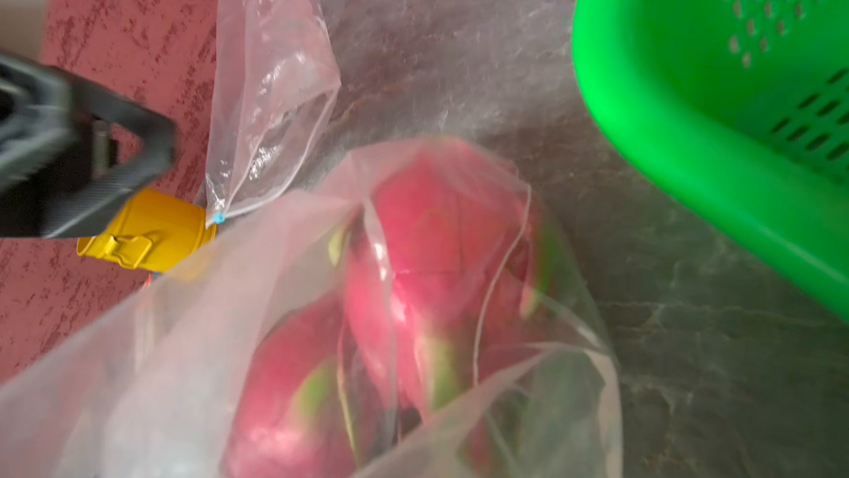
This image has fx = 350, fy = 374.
To find the yellow cup at (158,230) in a copy of this photo flipped top-to-bottom, should you look on the left or right?
Left
If the left and right halves of the photo were swapped, would the part of the basket at (739,28) end up in the right half?
No
